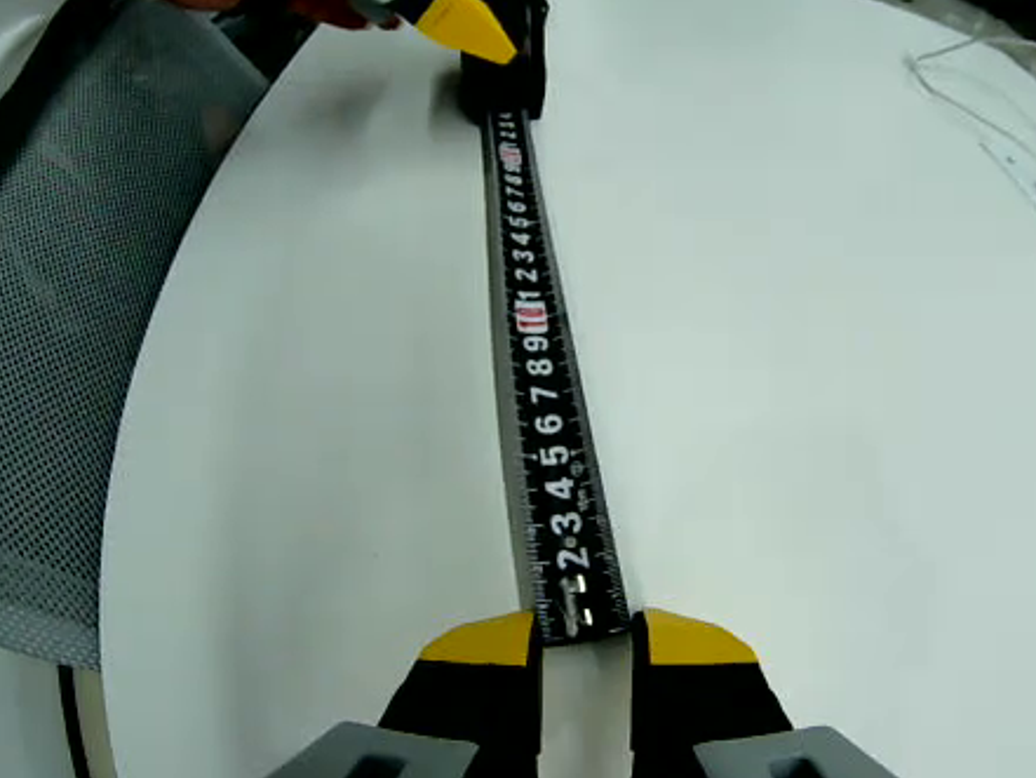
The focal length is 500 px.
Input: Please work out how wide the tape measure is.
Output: 2.4 centimetres
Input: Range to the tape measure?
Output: 12.6 centimetres
